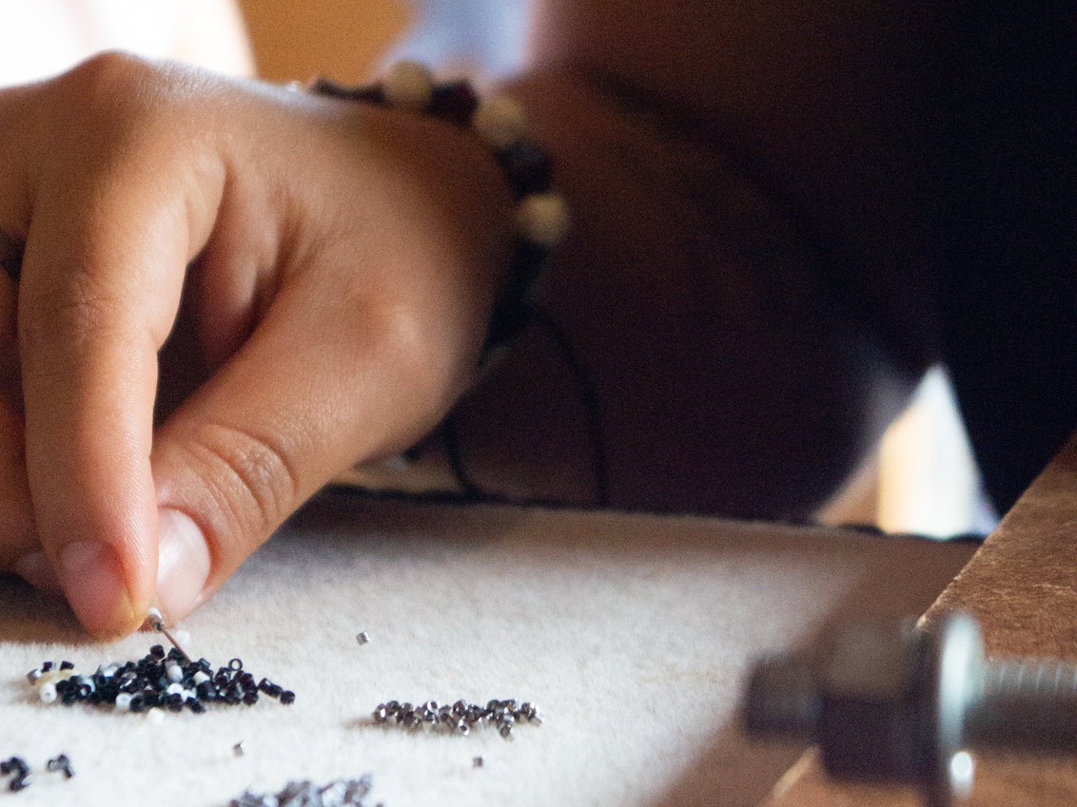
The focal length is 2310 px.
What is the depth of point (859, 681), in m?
0.229
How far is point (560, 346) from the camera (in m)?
0.438
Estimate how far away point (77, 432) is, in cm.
32.2
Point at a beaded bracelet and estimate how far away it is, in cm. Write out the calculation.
Pixel: (512, 161)
Endpoints: (416, 62), (532, 317)
Span in pixels = √((532 − 416)² + (317 − 62)²) = 280 px
True span ≈ 5.0 cm
Distance = focal length × true span / span in pixels = 2310 × 5.0 / 280 = 41.2 cm
